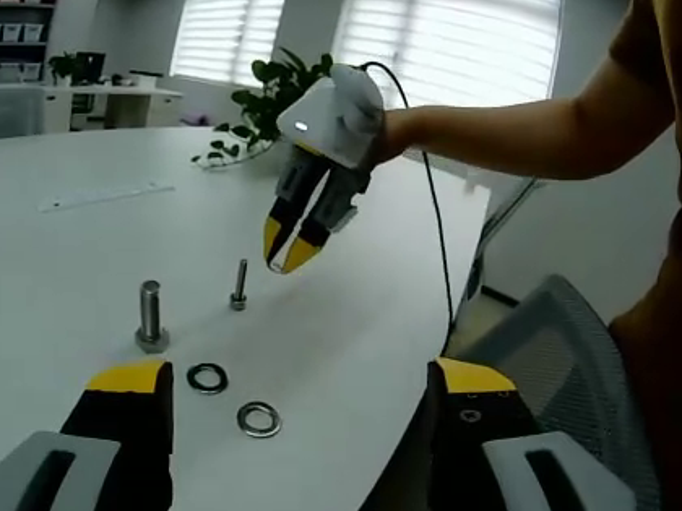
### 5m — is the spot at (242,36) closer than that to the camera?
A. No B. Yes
B.

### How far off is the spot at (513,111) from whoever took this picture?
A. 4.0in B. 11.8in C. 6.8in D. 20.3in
B.

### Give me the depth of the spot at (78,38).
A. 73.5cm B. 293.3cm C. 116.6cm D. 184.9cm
B.

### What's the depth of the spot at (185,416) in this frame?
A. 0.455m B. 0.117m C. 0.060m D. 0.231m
D.

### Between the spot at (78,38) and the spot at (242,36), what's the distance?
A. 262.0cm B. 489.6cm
A.

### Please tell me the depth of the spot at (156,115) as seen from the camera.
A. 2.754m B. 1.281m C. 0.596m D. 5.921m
A.

